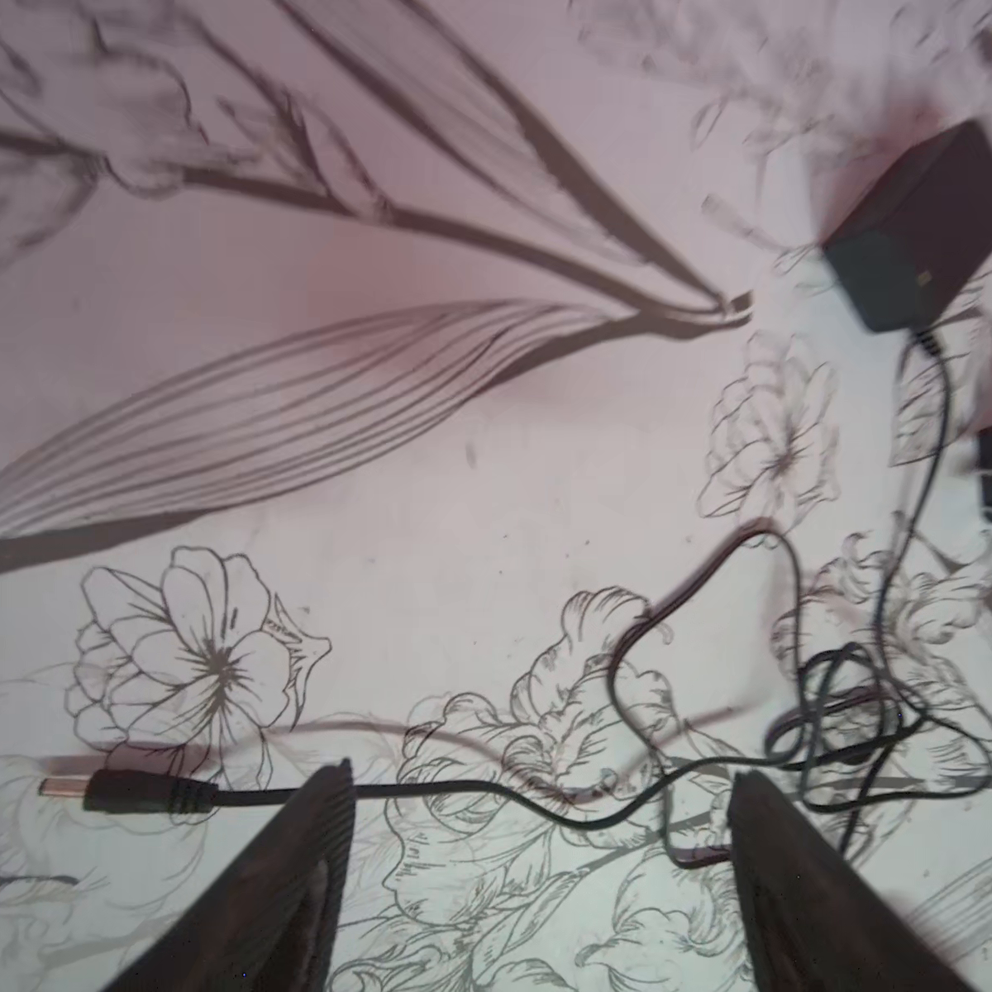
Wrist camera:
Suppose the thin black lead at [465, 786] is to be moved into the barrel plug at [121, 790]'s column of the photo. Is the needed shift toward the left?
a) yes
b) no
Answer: a
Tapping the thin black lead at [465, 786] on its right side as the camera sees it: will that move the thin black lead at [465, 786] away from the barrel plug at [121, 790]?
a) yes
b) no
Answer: b
